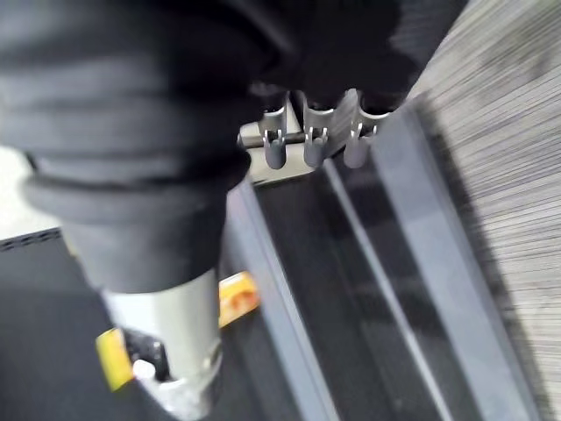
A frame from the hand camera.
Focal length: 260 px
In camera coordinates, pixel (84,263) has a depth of 6.5 cm.
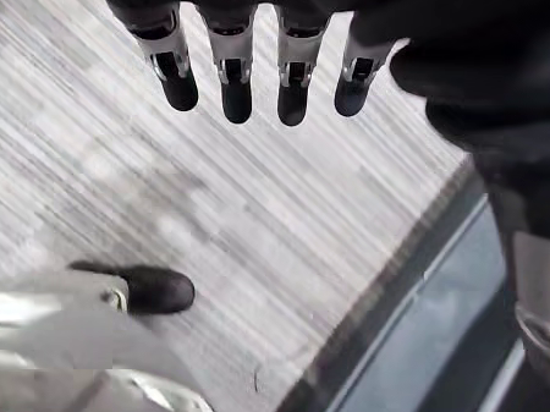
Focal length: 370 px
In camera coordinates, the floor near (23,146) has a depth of 53.8 cm.
